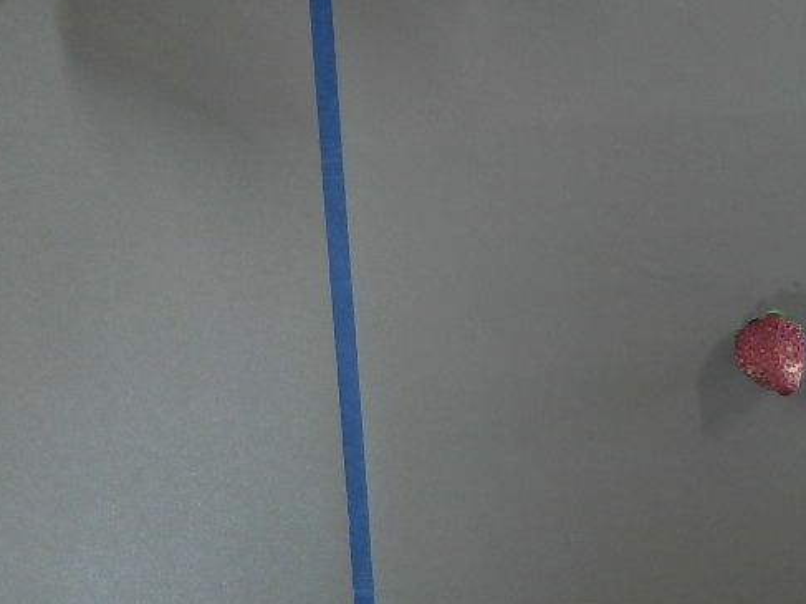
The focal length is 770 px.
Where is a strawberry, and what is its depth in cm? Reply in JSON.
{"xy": [773, 341], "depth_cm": 32.4}
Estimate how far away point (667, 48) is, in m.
0.336
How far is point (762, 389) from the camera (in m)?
0.353
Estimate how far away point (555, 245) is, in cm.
34.7
